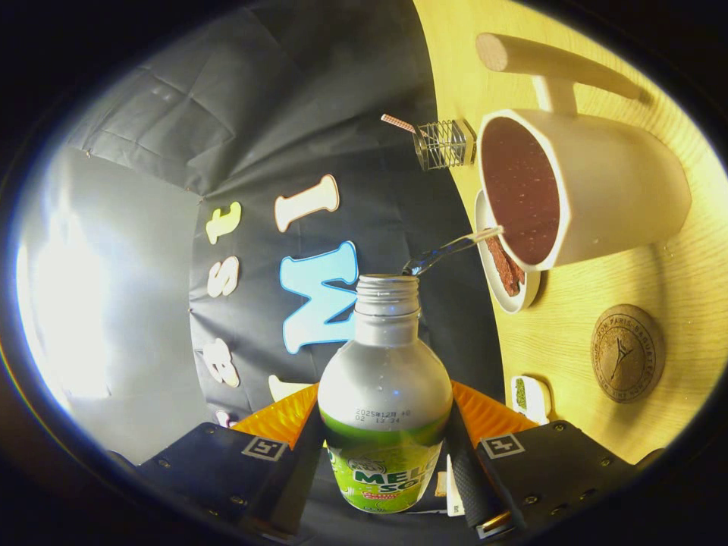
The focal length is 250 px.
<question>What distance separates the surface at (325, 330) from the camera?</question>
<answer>67.7 centimeters</answer>
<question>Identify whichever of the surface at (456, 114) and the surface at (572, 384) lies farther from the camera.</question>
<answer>The surface at (456, 114)</answer>
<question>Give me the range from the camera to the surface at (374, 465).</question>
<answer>8.2 centimeters</answer>
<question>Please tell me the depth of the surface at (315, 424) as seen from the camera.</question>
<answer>9.6 centimeters</answer>
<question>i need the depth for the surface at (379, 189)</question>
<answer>71.5 centimeters</answer>
